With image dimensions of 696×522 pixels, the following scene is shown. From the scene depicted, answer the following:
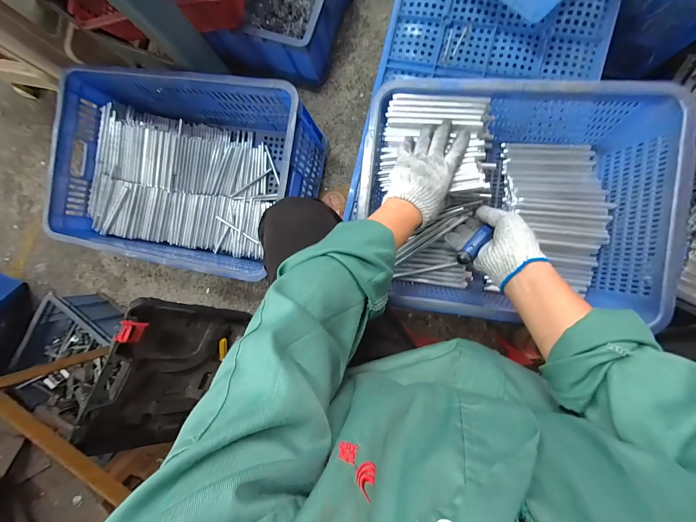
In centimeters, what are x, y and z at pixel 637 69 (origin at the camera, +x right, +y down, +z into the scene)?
(65.7, -43.4, 66.6)

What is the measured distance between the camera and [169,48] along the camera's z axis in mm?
614

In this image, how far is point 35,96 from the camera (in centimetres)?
107.2

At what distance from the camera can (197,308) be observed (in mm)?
735

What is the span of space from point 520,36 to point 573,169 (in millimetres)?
273

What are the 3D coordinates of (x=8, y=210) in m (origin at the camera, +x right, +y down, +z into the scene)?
(-1.282, -0.192, 1.108)

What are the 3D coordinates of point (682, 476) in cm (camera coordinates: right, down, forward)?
(21.4, 13.8, 18.8)

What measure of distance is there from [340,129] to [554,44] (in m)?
0.51

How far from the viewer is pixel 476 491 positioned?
0.16 metres

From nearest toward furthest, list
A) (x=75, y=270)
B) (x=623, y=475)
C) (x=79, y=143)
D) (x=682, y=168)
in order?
(x=623, y=475) < (x=682, y=168) < (x=79, y=143) < (x=75, y=270)

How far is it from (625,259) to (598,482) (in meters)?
0.42

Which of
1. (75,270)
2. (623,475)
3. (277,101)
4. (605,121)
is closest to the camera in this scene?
(623,475)

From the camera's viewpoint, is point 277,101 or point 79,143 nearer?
point 277,101

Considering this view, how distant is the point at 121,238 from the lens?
0.83 meters

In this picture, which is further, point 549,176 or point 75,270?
point 75,270

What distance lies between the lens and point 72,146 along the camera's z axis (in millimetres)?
761

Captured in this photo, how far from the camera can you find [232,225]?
32.88 inches

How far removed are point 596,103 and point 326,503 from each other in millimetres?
616

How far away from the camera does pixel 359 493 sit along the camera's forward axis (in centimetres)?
15.6

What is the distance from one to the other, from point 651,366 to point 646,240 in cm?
28.7

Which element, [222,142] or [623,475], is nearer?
[623,475]

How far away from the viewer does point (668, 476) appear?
187 mm

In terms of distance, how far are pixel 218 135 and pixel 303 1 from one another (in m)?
0.43
